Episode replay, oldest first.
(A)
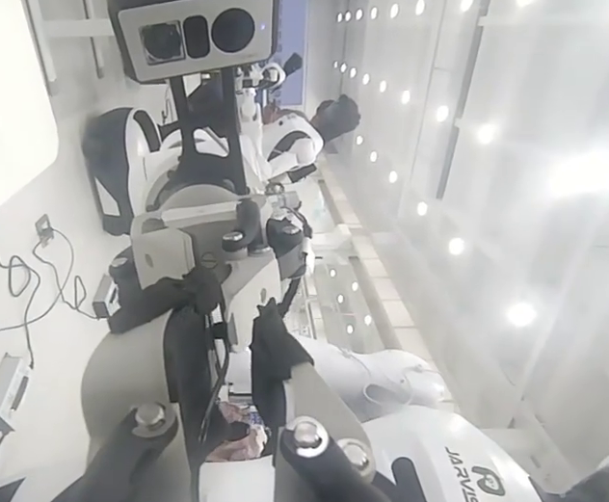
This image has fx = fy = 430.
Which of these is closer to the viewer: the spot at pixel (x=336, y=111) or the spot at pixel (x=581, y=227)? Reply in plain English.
the spot at pixel (x=336, y=111)
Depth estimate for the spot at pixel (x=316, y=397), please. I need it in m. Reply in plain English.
The spot at pixel (x=316, y=397) sits about 0.10 m away.
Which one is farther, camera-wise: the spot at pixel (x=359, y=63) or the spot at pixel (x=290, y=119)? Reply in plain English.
My answer is the spot at pixel (x=359, y=63).
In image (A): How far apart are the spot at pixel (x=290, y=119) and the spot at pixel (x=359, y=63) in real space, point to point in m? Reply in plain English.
I'd say 6.05 m.
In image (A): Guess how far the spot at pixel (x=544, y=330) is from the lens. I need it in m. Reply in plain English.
About 5.01 m.
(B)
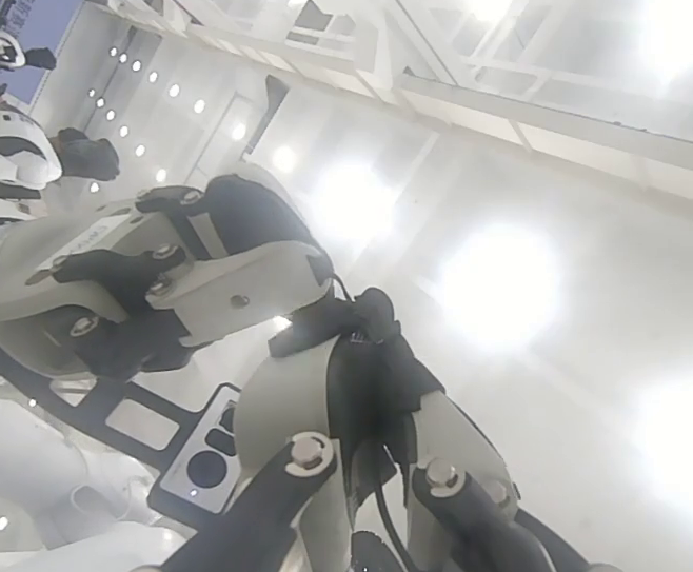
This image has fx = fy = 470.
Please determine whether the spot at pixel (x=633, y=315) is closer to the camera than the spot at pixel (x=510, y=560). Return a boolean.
false
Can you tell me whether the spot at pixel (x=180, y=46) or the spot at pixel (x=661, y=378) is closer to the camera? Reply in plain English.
The spot at pixel (x=661, y=378) is nearer the lens.
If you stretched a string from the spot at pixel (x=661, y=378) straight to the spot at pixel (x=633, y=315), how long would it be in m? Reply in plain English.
Around 0.40 m.
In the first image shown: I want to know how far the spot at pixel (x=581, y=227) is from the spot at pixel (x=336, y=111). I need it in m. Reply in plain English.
3.31 m or so.
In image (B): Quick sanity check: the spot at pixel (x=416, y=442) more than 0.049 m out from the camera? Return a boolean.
true
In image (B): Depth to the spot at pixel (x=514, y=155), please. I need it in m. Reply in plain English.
Roughly 3.28 m from the viewpoint.
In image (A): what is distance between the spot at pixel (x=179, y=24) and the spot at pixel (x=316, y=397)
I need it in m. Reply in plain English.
Around 0.15 m, point to point.
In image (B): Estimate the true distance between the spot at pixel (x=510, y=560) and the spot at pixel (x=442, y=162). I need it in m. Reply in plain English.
About 3.89 m apart.
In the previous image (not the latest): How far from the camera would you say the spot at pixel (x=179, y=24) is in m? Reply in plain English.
Estimated at 0.18 m.
